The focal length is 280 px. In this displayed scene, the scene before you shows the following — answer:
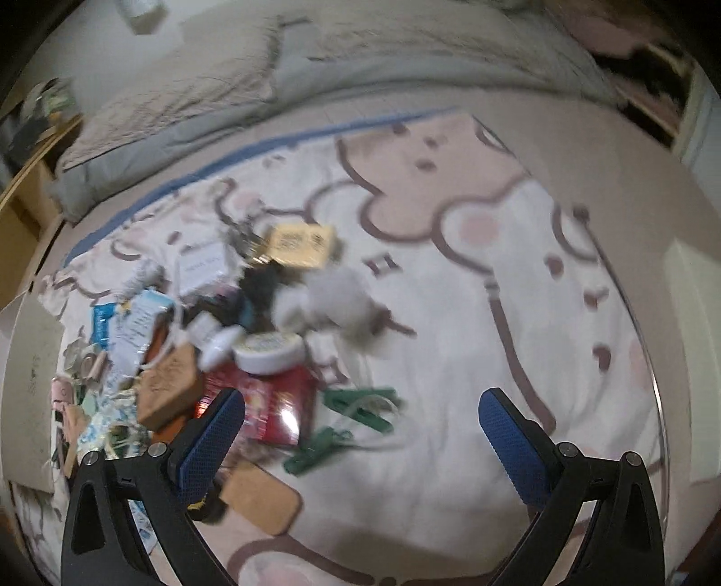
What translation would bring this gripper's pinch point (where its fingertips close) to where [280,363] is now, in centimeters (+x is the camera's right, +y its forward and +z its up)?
(-5.6, 5.0, 0.1)

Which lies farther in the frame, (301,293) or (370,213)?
(370,213)

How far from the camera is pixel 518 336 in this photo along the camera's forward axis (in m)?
0.20

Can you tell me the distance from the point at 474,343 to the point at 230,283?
234 millimetres

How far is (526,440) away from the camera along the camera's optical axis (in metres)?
0.07

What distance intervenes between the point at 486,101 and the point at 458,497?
0.73 meters

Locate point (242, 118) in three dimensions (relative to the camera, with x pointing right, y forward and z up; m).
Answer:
(-0.279, 0.492, 0.448)

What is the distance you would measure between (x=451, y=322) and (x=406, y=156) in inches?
9.82

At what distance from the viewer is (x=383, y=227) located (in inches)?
10.88

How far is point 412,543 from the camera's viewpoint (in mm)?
134

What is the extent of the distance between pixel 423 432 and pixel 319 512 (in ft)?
0.30

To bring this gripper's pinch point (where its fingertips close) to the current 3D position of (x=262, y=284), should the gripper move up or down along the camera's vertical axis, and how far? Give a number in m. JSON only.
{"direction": "up", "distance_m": 0.057}

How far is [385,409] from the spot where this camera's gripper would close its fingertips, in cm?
6.6

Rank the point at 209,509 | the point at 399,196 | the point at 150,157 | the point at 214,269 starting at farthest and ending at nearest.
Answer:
the point at 150,157 → the point at 399,196 → the point at 214,269 → the point at 209,509

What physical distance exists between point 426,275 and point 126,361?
31.4 cm

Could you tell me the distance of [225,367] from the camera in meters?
0.19

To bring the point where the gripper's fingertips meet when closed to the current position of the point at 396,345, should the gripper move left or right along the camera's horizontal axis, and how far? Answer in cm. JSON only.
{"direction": "right", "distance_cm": 2.5}

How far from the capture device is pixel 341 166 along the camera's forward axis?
1.101 feet

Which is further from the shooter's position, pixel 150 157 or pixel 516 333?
pixel 150 157

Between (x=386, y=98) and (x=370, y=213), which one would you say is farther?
(x=386, y=98)

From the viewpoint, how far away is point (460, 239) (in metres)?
0.26

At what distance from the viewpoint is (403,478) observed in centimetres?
16.0

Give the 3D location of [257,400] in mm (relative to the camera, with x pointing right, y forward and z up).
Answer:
(-73, 179, -63)

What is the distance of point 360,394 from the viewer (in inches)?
7.29

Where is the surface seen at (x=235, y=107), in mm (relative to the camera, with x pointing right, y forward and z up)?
(-296, 471, 475)

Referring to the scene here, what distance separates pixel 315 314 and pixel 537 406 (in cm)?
18.1

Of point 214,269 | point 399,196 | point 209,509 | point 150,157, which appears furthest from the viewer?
point 150,157
